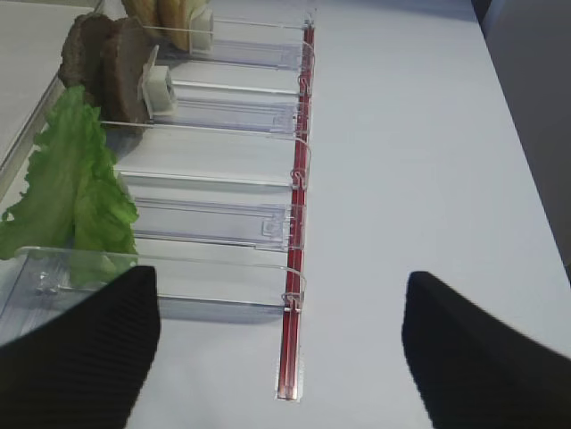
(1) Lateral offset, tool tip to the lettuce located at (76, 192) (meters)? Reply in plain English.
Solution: The lateral move that lines the hand up with the lettuce located at (76, 192) is 0.131 m to the left.
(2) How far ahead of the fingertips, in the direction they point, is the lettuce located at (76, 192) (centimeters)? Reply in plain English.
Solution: Along the tool axis, the lettuce located at (76, 192) sits beyond the tool tip by 15.4 cm.
